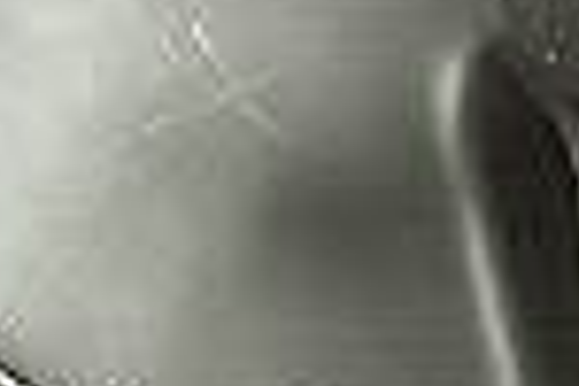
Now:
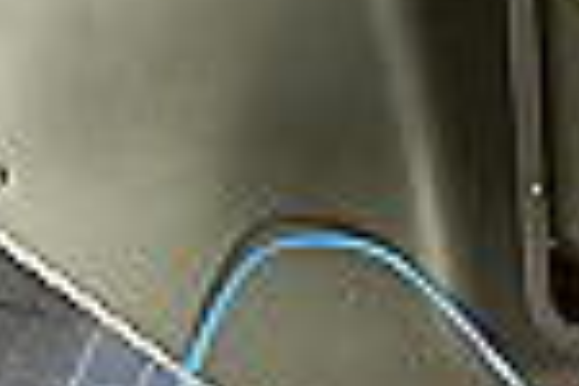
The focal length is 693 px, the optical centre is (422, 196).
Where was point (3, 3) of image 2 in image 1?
[139, 262]
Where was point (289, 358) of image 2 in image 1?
out of view
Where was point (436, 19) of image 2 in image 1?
[514, 237]
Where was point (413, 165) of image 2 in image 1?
[498, 368]
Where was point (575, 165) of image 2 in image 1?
out of view
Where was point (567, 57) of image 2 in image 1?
out of view
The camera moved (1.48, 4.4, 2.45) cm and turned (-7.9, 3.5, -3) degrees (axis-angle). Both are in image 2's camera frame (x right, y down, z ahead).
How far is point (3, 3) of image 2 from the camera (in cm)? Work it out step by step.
Same point in image 1: (139, 262)
Lens distortion: small
Without the rotation = (139, 262) rotated by (7.9, -3.5, 3) degrees = (88, 150)
Shift in y = 150 − 3 = 147 px
Pixels from centre = 150 − 196 = -46 px
Depth = (focal length × move down − pixels from centre × move ahead) ÷ shift = (693 × 4.4 − (-46) × 2.45) ÷ 147 = (3049.2 − (-112.7)) ÷ 147 = 3161.9 ÷ 147 = 21.5 cm
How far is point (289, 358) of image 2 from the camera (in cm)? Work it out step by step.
Same point in image 1: out of view, so can't triangulate
Depth ≈ 27.1 cm
